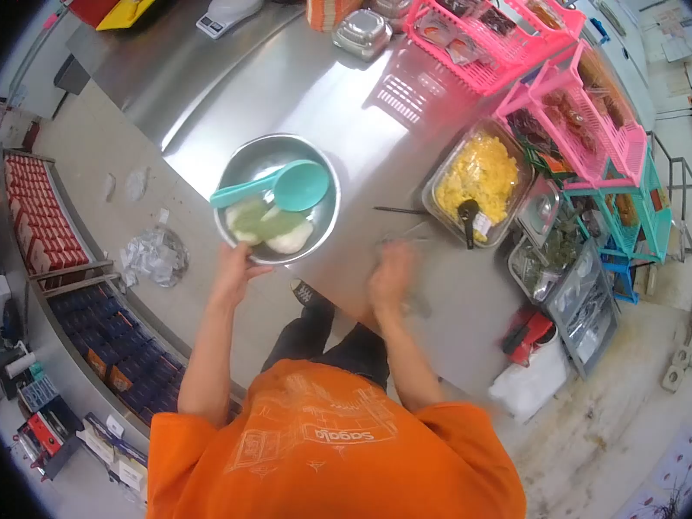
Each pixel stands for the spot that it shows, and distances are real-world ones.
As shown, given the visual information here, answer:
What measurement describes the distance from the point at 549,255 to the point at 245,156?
77.2cm

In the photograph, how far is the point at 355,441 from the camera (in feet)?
0.862

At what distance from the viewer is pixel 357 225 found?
1.510 metres

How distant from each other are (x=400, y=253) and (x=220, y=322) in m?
0.366

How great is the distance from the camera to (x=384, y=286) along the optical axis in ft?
1.742

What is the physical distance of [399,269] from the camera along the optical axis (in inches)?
20.98

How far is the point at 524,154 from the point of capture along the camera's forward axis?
0.513 m

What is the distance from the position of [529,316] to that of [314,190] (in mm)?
684

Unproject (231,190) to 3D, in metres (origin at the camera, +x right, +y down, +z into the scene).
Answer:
(-0.190, -0.112, 0.398)

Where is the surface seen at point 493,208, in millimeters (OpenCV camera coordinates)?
(340, -117, 536)

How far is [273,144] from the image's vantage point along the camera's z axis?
0.434 meters

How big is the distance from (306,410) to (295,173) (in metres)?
0.345

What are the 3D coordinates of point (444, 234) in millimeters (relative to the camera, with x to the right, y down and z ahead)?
(235, -59, 599)

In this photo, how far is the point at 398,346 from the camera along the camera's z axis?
46.8 cm

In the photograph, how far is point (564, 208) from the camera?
0.536 metres

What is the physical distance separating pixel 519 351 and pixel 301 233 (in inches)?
25.90

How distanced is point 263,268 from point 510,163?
60.8cm

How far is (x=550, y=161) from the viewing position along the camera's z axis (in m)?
0.481
